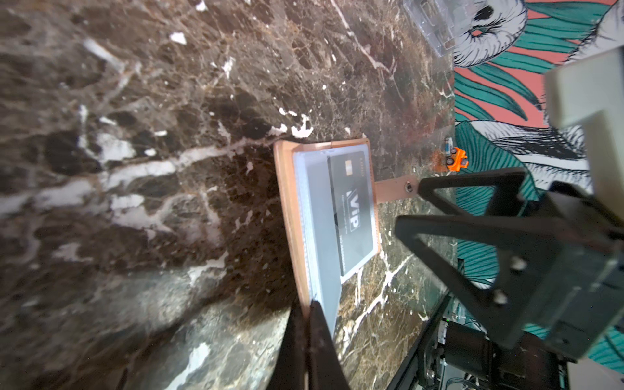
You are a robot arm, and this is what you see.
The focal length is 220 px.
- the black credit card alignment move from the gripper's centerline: 3 cm right and 1 cm up
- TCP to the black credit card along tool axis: 7 cm
